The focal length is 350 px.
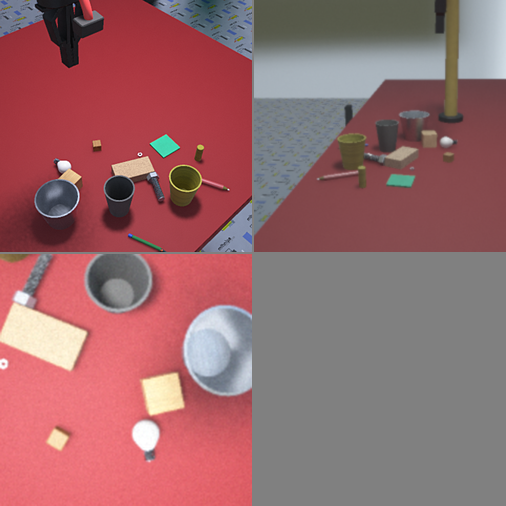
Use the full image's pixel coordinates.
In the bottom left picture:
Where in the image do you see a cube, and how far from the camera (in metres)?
(162,393), 0.378 metres

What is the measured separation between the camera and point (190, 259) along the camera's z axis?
411 millimetres

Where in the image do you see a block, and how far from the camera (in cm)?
(58, 437), 39.4 cm

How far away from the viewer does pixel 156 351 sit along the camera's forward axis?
0.415 metres

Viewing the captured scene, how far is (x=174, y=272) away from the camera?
16.18 inches

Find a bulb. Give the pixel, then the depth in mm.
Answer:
(146, 437), 387 mm

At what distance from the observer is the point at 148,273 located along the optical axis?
0.329 metres

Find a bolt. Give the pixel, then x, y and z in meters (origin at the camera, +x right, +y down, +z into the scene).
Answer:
(33, 281), at (-0.108, -0.116, 0.387)

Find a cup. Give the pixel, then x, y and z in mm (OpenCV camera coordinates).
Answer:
[226,350], at (123, -37, 414)

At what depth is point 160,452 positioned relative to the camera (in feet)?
1.380

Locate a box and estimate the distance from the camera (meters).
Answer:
(43, 337), 0.384 meters
